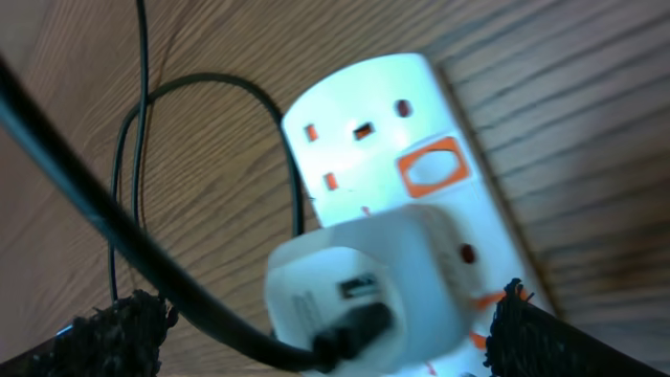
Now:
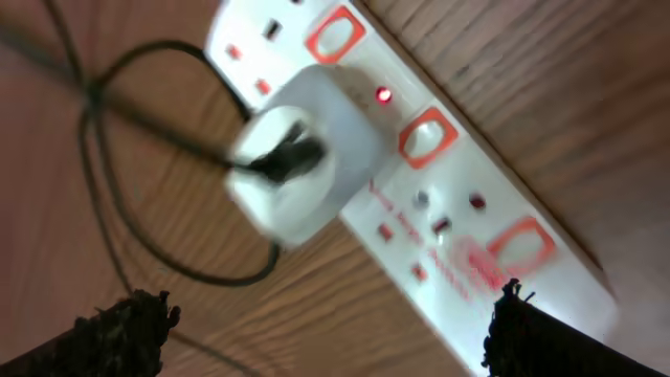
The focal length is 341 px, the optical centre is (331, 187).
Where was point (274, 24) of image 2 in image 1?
[367, 126]
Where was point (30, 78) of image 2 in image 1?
[95, 54]
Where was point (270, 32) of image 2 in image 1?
[360, 130]
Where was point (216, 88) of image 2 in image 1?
[276, 143]
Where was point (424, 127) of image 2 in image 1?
hidden
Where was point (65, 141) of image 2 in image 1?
[104, 125]
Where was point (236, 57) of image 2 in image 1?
[312, 138]
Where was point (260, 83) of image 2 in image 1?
[329, 176]
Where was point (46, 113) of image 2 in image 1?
[96, 92]
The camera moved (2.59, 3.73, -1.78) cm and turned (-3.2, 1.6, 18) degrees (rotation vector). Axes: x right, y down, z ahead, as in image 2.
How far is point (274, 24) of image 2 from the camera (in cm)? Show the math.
Same point in image 1: (367, 126)
Lens distortion: small
Without the rotation = (367, 126) rotated by (3.2, -1.6, -18) degrees = (334, 100)
Disparity in y = 100 - 24 = 76 px
Pixels from centre = 100 - 187 = -87 px
Depth = (focal length · move down - pixels from centre · move ahead) / disparity = (341 · 3.73 - (-87) · (-1.78)) / 76 = (1271.93 - 154.86) / 76 = 1117.07 / 76 = 14.7 cm
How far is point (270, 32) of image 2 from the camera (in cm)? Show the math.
Same point in image 1: (360, 130)
Lens distortion: small
Without the rotation = (360, 130) rotated by (3.2, -1.6, -18) degrees = (329, 106)
Disparity in y = 106 - 32 = 74 px
Pixels from centre = 106 - 187 = -81 px
Depth = (focal length · move down - pixels from centre · move ahead) / disparity = (341 · 3.73 - (-81) · (-1.78)) / 74 = (1271.93 - 144.18) / 74 = 1127.75 / 74 = 15.2 cm
